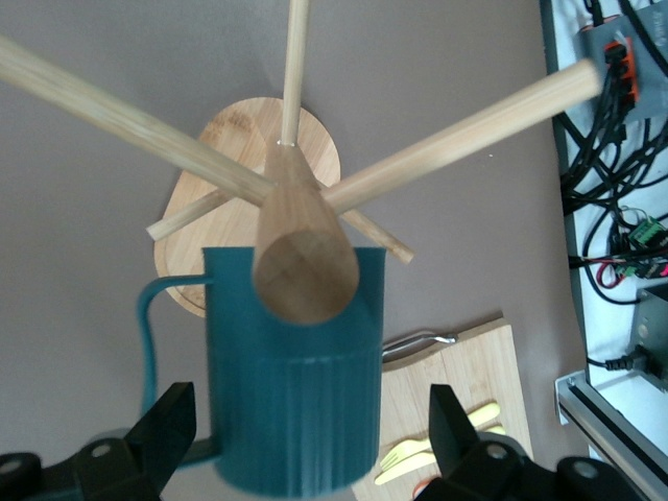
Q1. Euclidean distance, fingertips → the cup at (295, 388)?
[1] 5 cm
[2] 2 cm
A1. [1] 5 cm

